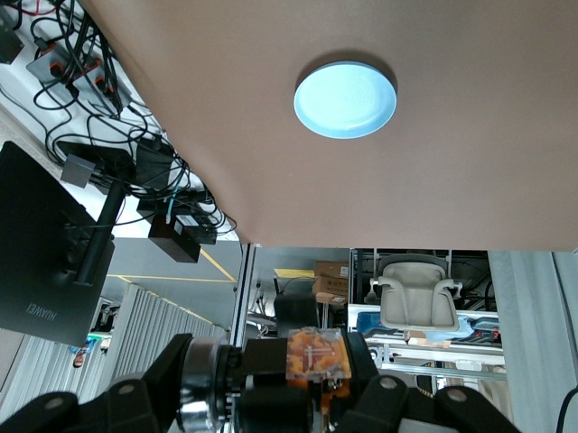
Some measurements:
Does the spot at 188,172 lie beyond 40 cm of the camera? Yes or no?
=> yes
Please report the distance between the lens and the spot at 71,85. Answer in centimetres. Roughly is fine.
=> 65 cm
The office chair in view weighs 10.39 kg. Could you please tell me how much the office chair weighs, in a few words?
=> 10.39 kg
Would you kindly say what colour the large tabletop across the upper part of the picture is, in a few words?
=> brown
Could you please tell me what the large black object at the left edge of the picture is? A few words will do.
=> a Dell monitor
Find the depth of the orange switch at 99,83. Answer in centimetres. Roughly is fine.
=> 65 cm
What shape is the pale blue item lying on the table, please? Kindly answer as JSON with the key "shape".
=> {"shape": "circle"}
